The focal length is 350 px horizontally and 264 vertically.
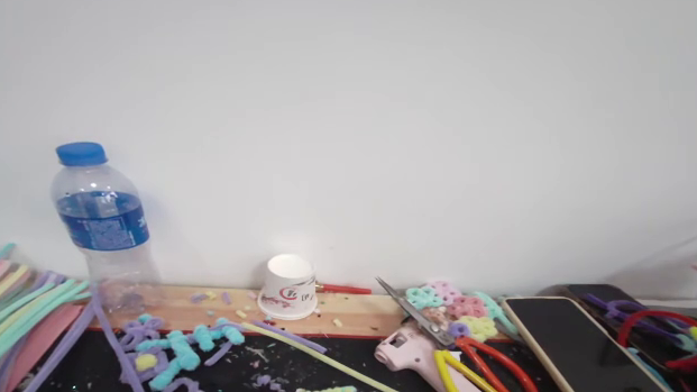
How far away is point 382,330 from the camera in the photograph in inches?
14.67

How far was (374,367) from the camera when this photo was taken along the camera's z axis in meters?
0.315

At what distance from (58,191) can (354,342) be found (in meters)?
0.325

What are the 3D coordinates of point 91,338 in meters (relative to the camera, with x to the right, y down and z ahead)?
(-0.247, 0.180, 0.284)

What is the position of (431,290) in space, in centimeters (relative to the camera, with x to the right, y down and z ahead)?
(10.0, 15.4, 42.8)

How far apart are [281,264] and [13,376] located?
0.266 m

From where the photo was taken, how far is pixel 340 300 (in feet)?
1.352

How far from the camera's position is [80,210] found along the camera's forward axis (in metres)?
0.292

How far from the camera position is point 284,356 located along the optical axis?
1.010ft

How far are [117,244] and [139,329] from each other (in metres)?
0.120

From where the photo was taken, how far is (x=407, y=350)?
0.320 m

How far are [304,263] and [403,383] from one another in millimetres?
179

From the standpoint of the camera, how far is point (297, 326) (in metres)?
0.354

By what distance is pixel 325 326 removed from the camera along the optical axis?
361mm

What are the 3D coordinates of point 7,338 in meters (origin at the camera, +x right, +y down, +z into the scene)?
(-0.290, 0.158, 0.242)

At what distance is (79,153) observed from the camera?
0.820 ft

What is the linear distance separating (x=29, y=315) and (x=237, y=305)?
0.196 m
